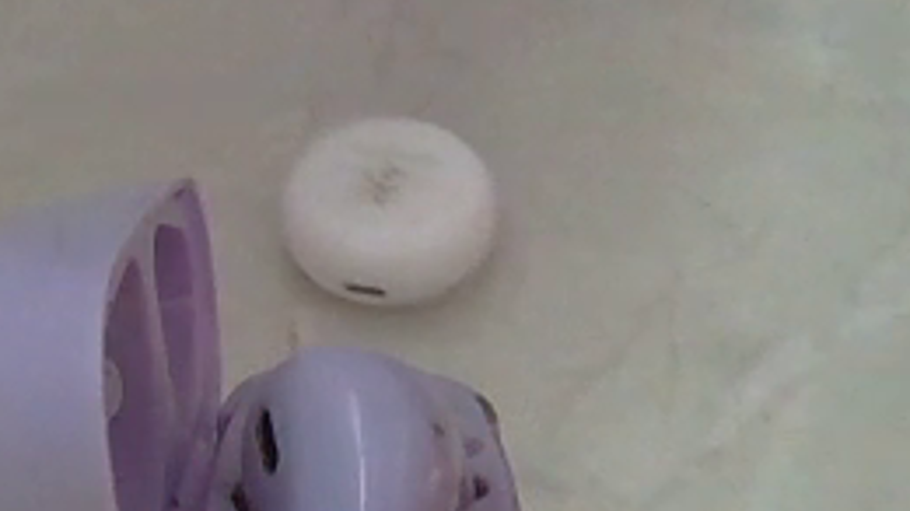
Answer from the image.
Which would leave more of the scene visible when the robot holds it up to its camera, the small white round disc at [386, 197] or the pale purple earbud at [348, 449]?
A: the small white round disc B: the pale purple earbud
B: the pale purple earbud
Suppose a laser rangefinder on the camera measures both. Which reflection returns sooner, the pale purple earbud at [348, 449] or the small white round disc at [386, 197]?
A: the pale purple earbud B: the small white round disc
A: the pale purple earbud
